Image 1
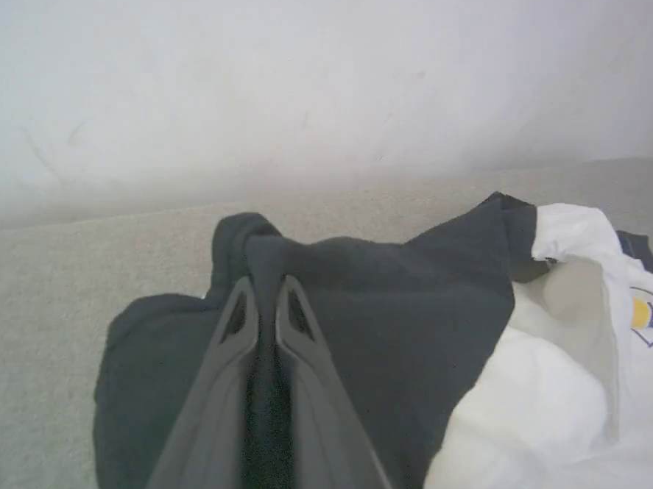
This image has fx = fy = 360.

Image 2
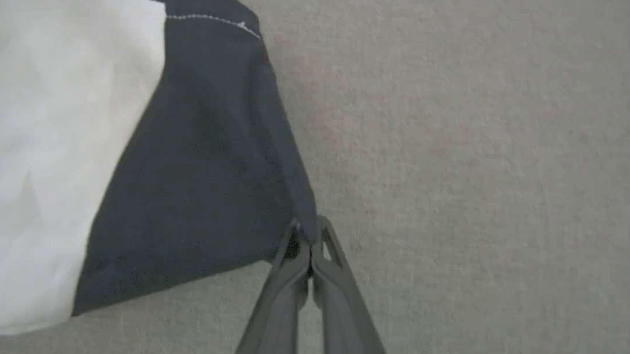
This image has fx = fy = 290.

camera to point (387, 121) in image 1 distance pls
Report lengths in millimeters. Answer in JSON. {"result_mm": 413}
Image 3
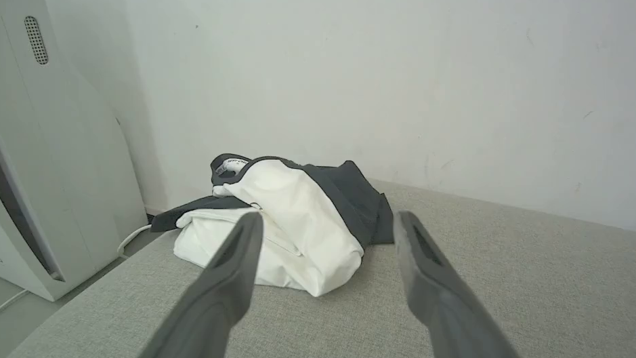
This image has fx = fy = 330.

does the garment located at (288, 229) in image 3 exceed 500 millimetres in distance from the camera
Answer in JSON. {"result": false}
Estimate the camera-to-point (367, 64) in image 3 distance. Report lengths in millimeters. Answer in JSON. {"result_mm": 620}
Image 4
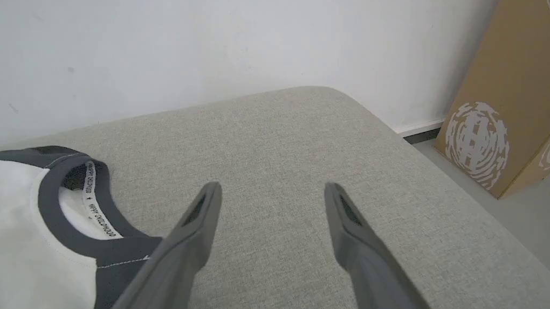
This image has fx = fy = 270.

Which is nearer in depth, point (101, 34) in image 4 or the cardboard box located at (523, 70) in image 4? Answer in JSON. {"result": "point (101, 34) in image 4"}
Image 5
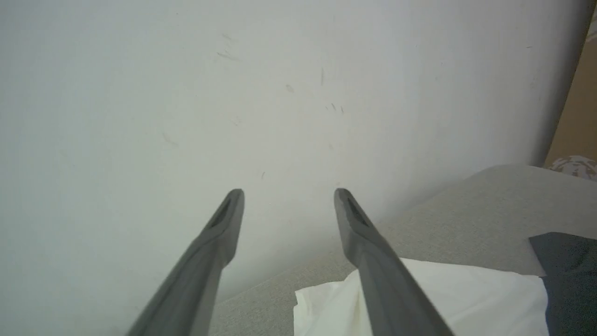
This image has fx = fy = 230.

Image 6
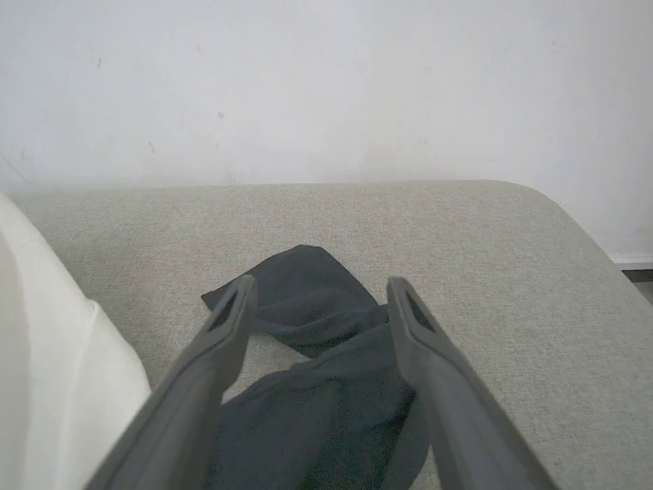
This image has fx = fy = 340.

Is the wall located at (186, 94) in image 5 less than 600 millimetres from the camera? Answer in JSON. {"result": true}
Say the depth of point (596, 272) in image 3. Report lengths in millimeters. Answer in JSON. {"result_mm": 311}
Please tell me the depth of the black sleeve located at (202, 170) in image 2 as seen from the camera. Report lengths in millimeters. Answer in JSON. {"result_mm": 149}
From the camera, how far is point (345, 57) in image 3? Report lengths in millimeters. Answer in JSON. {"result_mm": 632}
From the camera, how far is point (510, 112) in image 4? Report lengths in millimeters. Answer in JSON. {"result_mm": 622}
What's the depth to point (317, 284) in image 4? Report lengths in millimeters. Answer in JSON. {"result_mm": 193}
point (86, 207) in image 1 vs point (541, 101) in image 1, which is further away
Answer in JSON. {"result": "point (541, 101) in image 1"}
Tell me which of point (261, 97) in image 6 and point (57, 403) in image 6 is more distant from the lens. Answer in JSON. {"result": "point (261, 97) in image 6"}
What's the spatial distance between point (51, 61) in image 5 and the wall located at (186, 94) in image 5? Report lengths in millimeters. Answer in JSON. {"result_mm": 156}
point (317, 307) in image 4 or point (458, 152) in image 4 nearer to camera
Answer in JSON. {"result": "point (317, 307) in image 4"}
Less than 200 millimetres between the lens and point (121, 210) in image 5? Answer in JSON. {"result": false}
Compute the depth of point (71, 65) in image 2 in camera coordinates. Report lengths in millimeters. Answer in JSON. {"result_mm": 148}
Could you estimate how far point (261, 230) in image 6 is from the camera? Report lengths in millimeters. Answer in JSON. {"result_mm": 340}
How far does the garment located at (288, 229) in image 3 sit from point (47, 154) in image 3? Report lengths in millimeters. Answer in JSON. {"result_mm": 659}
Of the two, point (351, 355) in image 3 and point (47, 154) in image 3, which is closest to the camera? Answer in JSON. {"result": "point (351, 355) in image 3"}
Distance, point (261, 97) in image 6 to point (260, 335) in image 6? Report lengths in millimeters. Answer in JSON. {"result_mm": 373}
